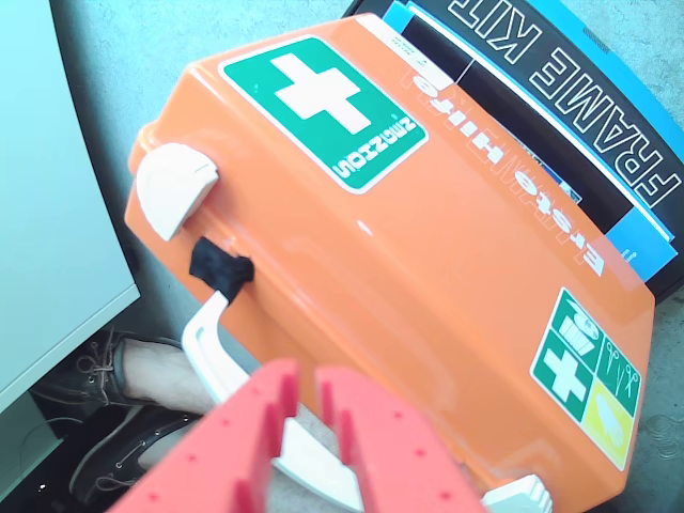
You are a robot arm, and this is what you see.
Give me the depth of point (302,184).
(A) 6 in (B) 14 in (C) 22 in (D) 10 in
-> A
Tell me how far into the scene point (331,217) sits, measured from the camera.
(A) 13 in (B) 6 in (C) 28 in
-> B
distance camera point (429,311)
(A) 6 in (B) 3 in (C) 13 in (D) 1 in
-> A
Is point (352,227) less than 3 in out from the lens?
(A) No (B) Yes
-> A
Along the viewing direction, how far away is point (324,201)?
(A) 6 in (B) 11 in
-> A
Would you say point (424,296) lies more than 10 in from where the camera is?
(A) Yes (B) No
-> B
